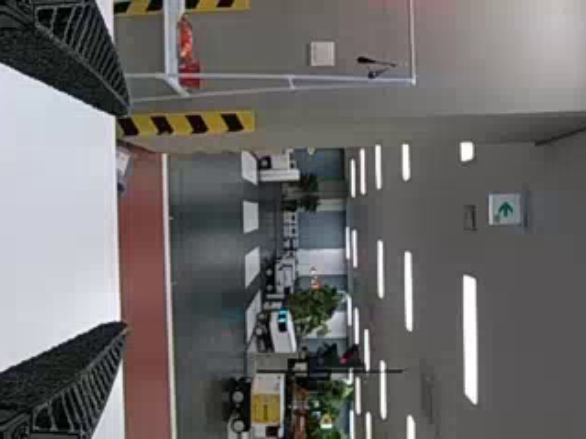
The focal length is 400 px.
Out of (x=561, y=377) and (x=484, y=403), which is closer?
(x=561, y=377)

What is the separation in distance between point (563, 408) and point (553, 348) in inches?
14.80

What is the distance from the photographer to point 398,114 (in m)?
2.014

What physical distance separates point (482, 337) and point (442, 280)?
119.7 cm

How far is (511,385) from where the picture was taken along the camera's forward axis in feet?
10.646

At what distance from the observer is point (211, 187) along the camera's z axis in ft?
15.266

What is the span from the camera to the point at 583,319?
2.380m

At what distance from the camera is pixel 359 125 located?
7.045 feet

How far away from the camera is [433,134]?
97.39 inches

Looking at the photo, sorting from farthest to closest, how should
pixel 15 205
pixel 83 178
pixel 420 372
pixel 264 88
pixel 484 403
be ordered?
pixel 420 372 → pixel 484 403 → pixel 264 88 → pixel 83 178 → pixel 15 205

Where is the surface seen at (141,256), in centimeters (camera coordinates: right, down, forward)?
(-106.0, 26.3, 276.7)

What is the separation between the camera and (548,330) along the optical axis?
272.4 centimetres

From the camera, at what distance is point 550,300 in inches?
106.28

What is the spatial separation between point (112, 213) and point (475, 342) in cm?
413.9

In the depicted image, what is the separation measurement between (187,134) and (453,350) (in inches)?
153.17

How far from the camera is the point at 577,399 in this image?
8.037 feet

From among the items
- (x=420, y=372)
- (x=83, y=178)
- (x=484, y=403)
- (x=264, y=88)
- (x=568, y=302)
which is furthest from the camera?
(x=420, y=372)

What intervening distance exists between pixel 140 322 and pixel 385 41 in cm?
233.6

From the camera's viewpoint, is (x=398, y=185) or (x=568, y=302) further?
(x=398, y=185)

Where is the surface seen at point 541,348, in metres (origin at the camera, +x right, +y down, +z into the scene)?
(1.757, 0.914, 2.810)

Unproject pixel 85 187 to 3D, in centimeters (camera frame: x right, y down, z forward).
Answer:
(-24.2, -3.7, 45.6)

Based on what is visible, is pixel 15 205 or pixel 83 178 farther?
pixel 83 178

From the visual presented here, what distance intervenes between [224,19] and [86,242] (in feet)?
6.308
